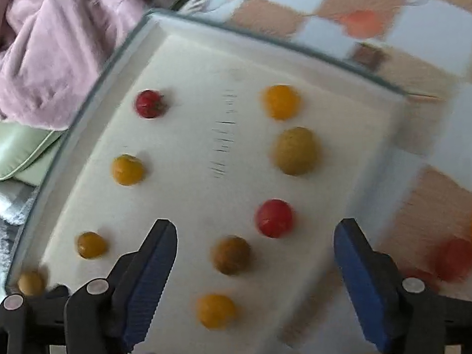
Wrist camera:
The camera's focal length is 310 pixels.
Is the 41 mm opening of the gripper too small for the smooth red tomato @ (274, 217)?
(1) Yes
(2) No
(2) No
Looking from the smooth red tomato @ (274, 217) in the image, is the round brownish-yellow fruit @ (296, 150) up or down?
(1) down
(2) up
(2) up
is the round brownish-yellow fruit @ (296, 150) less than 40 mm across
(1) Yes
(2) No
(1) Yes
